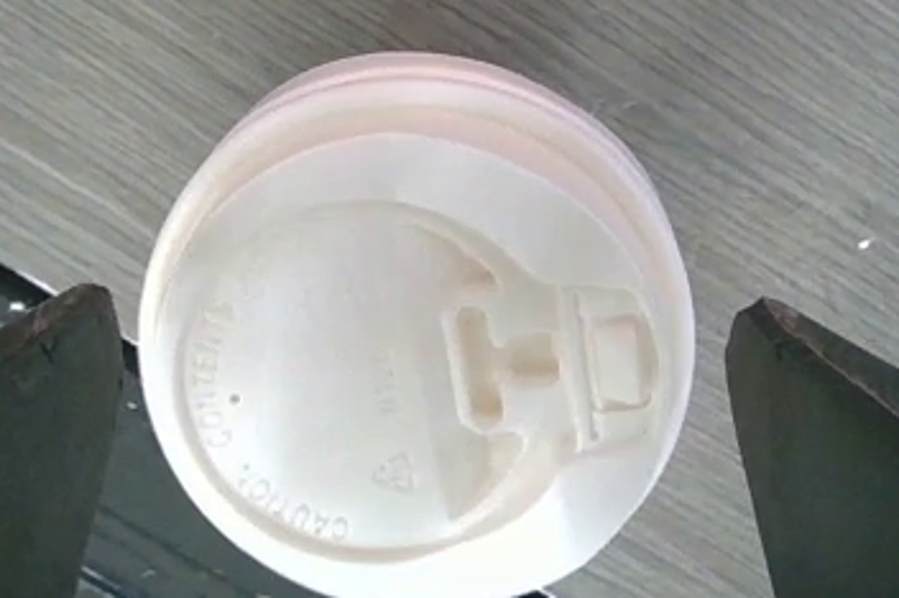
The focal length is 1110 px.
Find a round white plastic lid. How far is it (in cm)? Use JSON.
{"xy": [422, 328], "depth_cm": 15.9}
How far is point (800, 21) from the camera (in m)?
0.269
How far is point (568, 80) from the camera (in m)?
0.275
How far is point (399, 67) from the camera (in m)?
0.165
